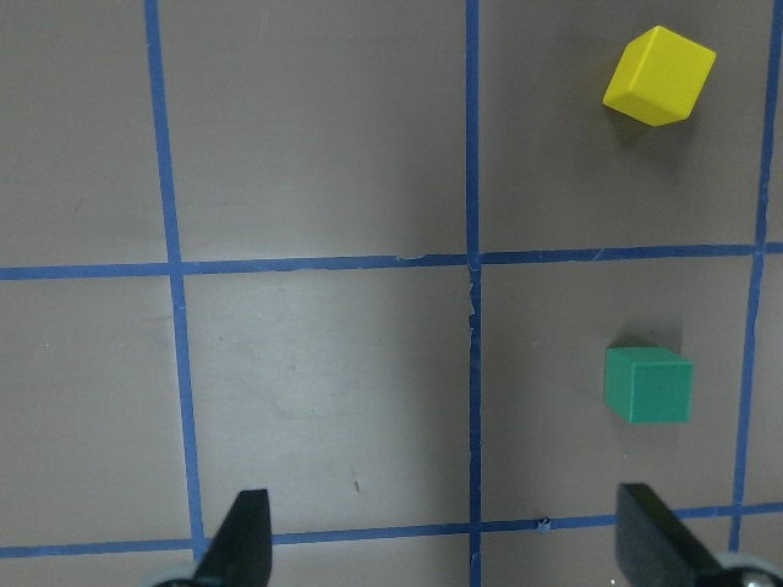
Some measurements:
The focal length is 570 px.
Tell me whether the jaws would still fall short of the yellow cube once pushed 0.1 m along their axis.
yes
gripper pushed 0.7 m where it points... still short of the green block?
no
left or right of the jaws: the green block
right
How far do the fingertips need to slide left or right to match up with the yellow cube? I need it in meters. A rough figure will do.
right 0.18
